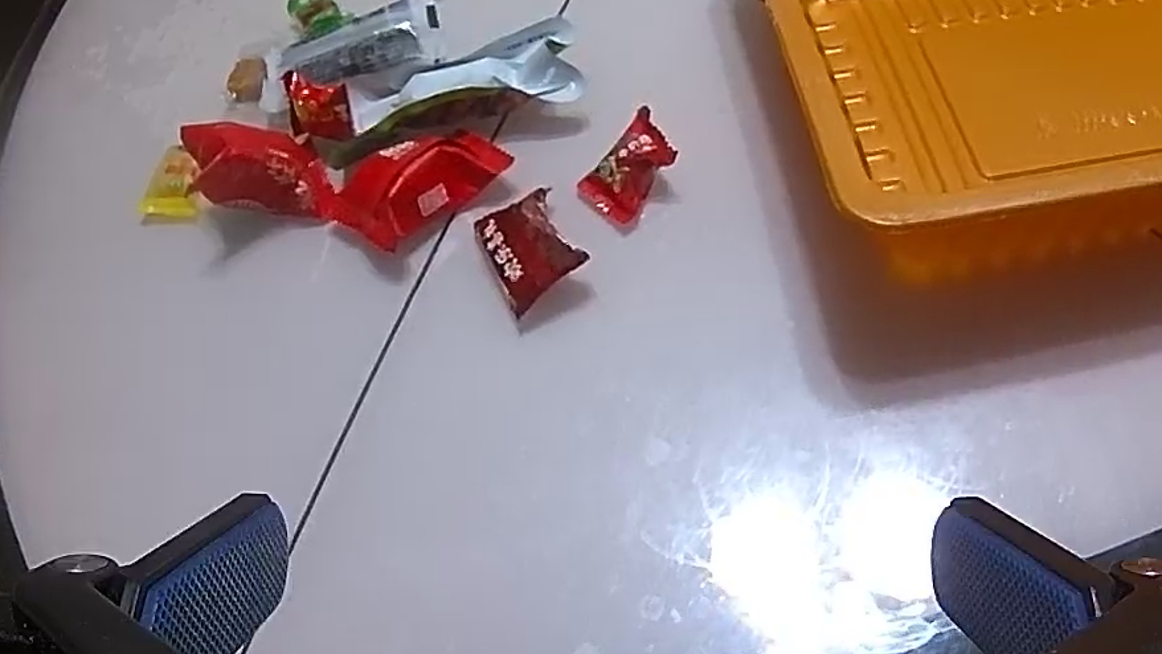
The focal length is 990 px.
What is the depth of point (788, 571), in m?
0.292
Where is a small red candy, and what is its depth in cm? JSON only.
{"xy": [248, 167], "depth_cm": 38.5}
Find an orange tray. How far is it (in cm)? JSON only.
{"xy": [1048, 41], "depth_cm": 40.4}
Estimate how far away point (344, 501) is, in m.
0.329
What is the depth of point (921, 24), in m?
0.422
